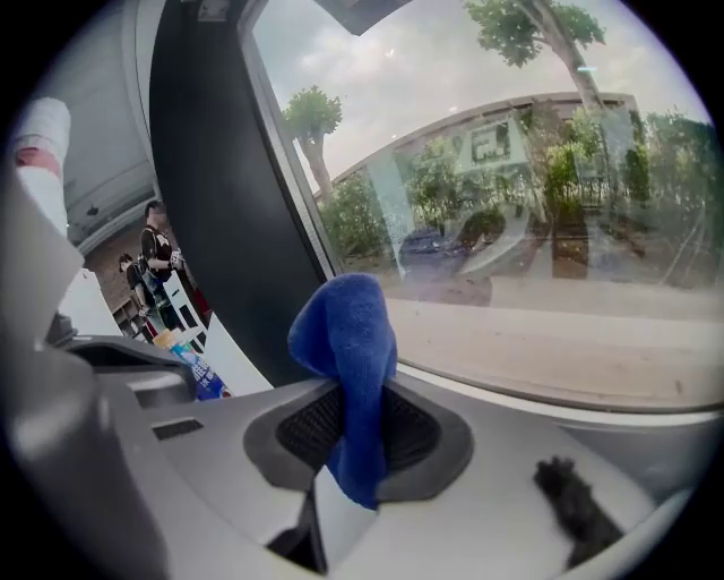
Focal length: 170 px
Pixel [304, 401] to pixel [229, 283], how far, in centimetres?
14.8 centimetres.
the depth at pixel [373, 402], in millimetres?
84 millimetres.
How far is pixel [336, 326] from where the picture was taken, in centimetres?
9.6 centimetres.
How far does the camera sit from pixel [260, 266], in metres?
0.158 metres.
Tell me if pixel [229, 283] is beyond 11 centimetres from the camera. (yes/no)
Yes.
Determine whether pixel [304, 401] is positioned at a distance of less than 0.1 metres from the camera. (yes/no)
Yes.
